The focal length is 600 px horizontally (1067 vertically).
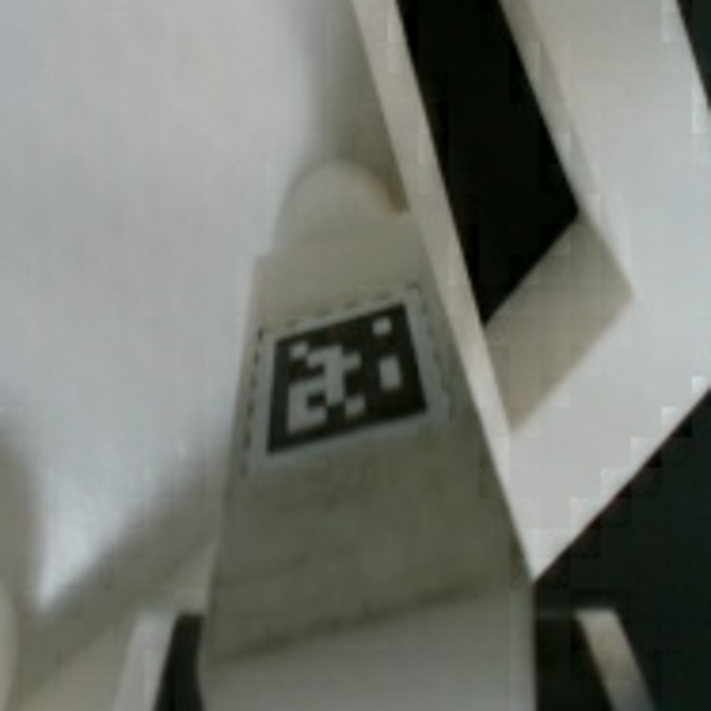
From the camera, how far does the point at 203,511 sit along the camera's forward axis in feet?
0.46

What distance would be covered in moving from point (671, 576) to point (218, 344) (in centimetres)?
12.3

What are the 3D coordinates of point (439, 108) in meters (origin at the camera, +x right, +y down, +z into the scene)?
(0.018, -0.030, 0.130)

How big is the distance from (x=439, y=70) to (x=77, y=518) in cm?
10.1

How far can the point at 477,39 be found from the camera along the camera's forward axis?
0.416ft

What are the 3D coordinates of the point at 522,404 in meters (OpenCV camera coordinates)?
(0.033, 0.006, 0.122)

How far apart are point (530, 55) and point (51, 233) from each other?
0.10 m

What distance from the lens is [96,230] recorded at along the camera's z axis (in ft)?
0.44

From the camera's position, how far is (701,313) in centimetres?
11.6

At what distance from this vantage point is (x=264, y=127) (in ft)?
0.42

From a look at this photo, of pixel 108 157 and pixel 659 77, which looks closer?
pixel 659 77

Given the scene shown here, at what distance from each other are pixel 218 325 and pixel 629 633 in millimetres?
120

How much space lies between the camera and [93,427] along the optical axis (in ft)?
0.46

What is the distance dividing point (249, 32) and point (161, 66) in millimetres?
19

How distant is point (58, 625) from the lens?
145 mm

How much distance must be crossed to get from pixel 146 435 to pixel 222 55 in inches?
2.14

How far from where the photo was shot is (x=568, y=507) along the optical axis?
0.408ft

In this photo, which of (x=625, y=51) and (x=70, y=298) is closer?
(x=625, y=51)

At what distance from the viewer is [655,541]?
0.16m

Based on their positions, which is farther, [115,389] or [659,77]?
[115,389]

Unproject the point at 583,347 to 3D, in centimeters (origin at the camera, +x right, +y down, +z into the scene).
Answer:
(4.4, -0.1, 11.8)
